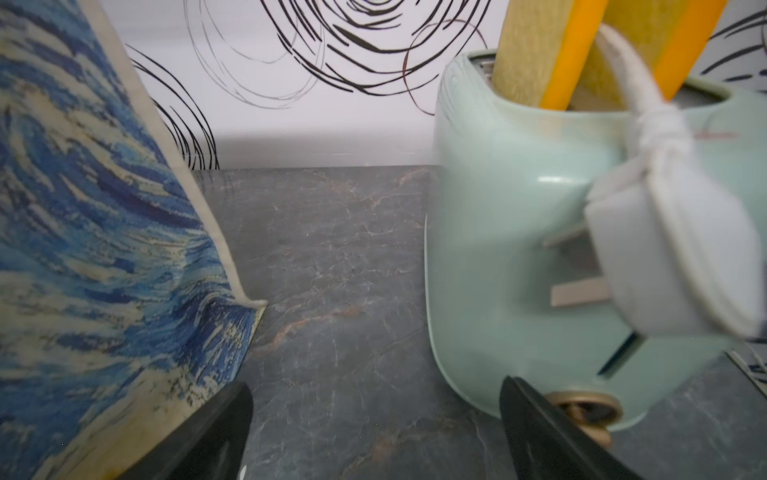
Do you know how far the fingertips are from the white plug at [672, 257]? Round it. Roughly 3 inches.
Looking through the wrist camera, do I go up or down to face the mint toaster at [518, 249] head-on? Up.
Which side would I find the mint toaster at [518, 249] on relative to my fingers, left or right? Right.
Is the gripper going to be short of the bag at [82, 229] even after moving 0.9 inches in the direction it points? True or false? True.
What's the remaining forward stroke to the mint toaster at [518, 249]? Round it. Roughly 1 inch.
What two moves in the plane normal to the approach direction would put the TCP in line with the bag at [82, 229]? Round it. 5 inches left, 2 inches up.
